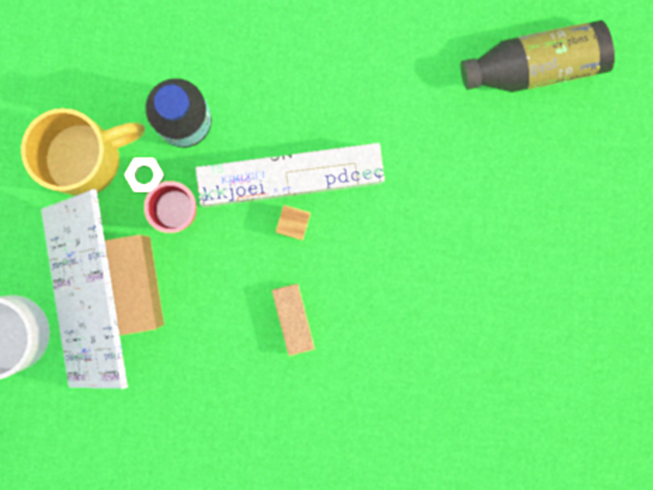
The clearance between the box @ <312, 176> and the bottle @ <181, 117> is 2.6 cm.
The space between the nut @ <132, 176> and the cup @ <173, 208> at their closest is 0.5 cm.
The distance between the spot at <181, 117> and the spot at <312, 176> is 14.4 cm.
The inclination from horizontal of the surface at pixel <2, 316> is 0°.
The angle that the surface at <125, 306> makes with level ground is 0°.
